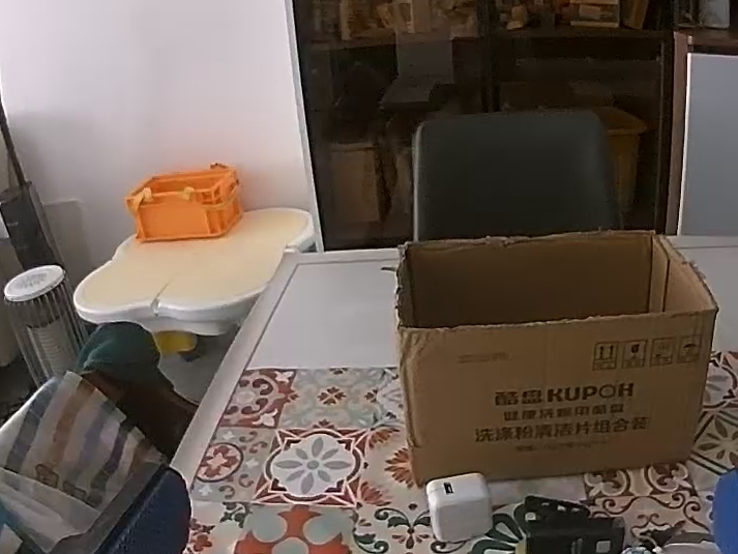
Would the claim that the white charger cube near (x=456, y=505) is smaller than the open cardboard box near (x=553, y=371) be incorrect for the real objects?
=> no
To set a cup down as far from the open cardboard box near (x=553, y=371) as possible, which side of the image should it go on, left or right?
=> left
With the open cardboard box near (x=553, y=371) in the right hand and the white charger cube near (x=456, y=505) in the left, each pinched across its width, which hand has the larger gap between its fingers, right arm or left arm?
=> right arm
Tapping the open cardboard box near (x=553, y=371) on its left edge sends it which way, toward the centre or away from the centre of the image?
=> away from the centre
